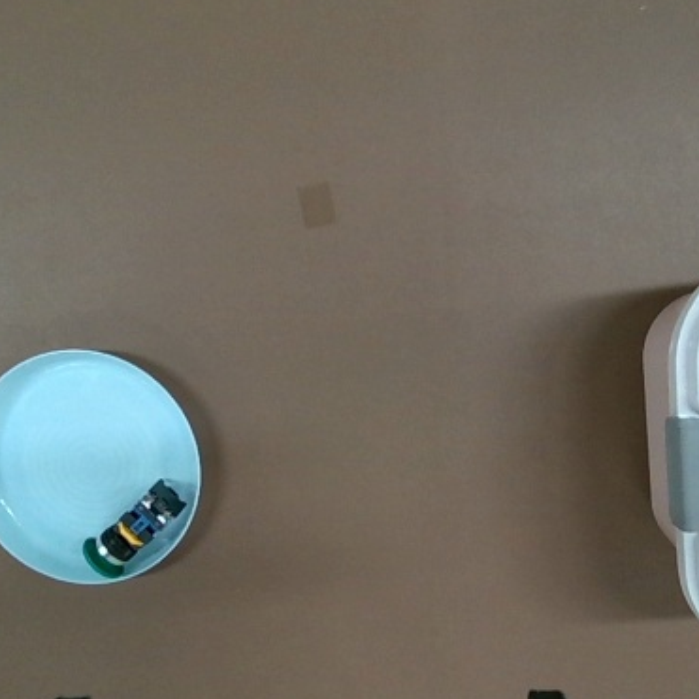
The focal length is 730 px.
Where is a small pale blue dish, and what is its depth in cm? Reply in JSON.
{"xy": [74, 432], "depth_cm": 57.1}
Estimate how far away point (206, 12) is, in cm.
51.9
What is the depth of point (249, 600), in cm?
59.0
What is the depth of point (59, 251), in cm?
55.1
